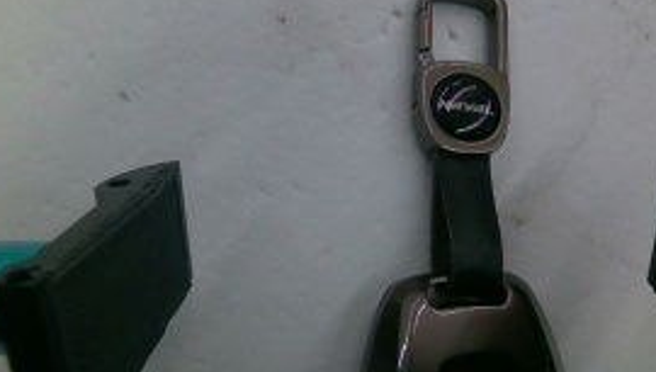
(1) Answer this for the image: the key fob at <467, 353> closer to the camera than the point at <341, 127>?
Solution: Yes.
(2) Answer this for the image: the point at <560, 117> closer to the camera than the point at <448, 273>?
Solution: No.
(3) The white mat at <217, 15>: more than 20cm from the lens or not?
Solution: No.
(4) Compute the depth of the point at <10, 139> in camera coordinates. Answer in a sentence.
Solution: Along the camera's viewing axis, the point at <10, 139> is 11.0cm out.
